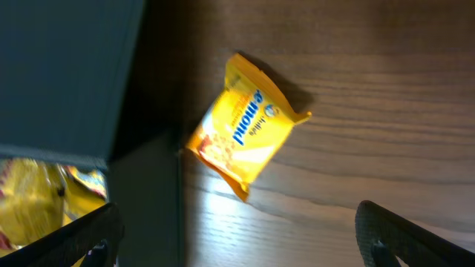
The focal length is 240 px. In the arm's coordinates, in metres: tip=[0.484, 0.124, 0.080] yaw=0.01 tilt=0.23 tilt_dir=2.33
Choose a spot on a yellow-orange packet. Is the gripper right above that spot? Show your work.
Yellow-orange packet: pixel (240, 136)
Going straight down, the gripper lands at: (251, 160)
Error right in the picture ≈ -0.008 m
Error up in the picture ≈ 0.017 m
Picture right, in the arm's axes = (cos(yaw), sin(yaw)) = (cos(0.01), sin(0.01)) = (1.000, 0.010)
Picture up, in the arm's axes = (-sin(yaw), cos(yaw)) = (-0.010, 1.000)
Move = error right × picture right + error up × picture up = -0.008 × (1.000, 0.010) + 0.017 × (-0.010, 1.000) = (-0.008, 0.017) m
Target = tip + move = (0.484, 0.124) + (-0.008, 0.017) = (0.476, 0.141) m
Length of the move = √((-0.008)² + 0.017²) = 0.019 m
Lined up (within 0.02 m)? 0.019 < 0.02, so yes
